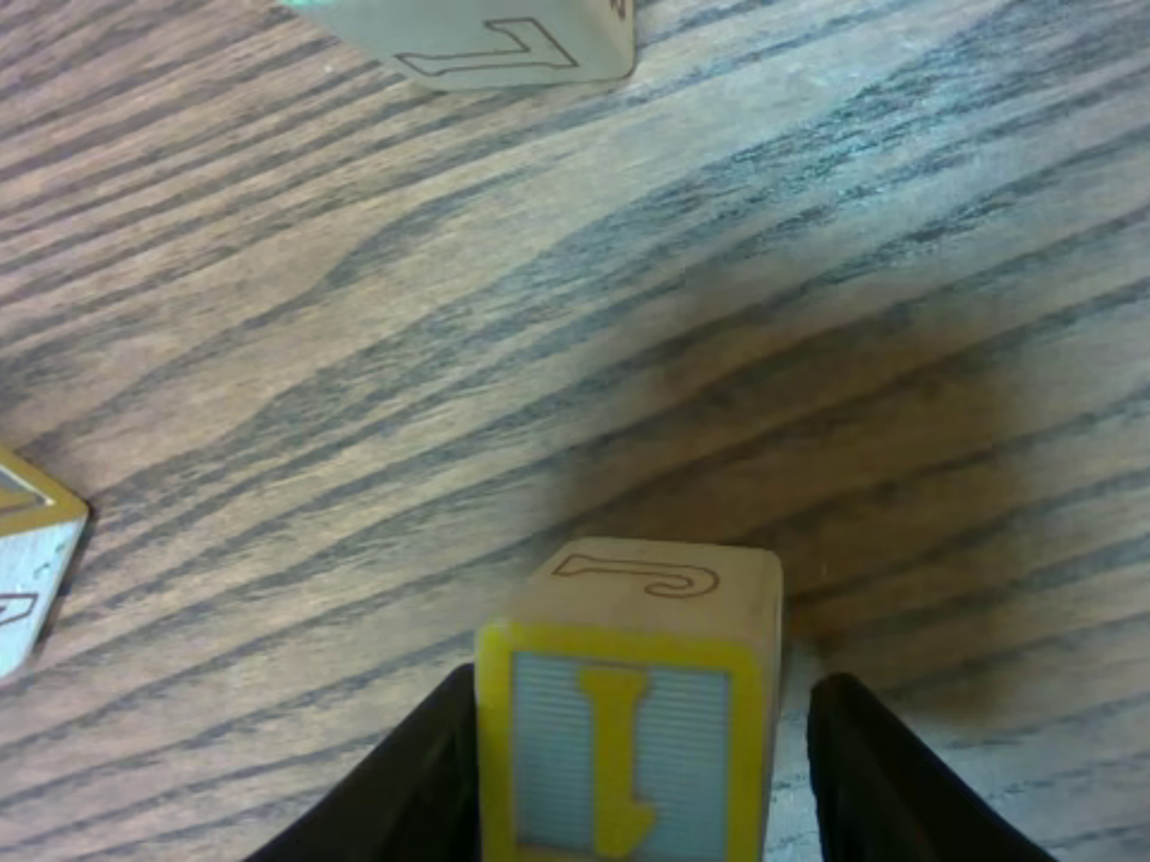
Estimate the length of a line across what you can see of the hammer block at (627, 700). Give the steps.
True size ~ 2.9 cm
Opposite edges: (477, 700), (775, 700)
Apparent size = 775 - 477 = 298 px
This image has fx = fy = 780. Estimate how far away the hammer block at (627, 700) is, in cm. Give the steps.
Distance = focal length * true size / apparent size = 780 * 2.9 / 298 = 7.6 cm
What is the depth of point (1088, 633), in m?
0.097
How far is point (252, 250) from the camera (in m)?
0.111
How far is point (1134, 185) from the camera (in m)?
0.090
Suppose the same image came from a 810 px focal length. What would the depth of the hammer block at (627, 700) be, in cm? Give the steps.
Distance = focal length * true size / apparent size = 810 * 2.9 / 298 = 7.9 cm
